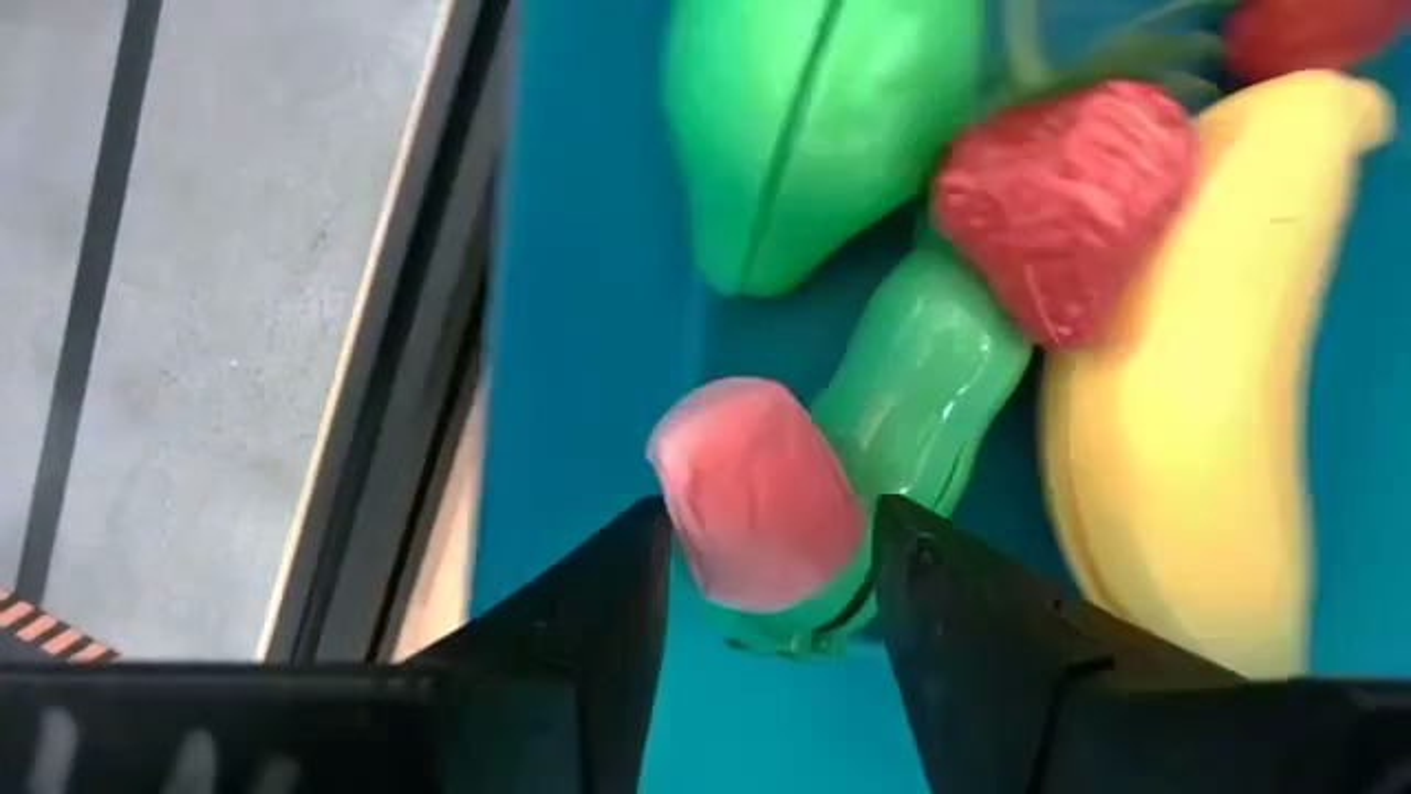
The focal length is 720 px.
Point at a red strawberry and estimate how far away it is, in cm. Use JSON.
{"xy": [1065, 177], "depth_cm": 8.6}
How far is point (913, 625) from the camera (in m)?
0.089
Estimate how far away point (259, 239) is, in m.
1.194
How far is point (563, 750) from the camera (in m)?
0.056
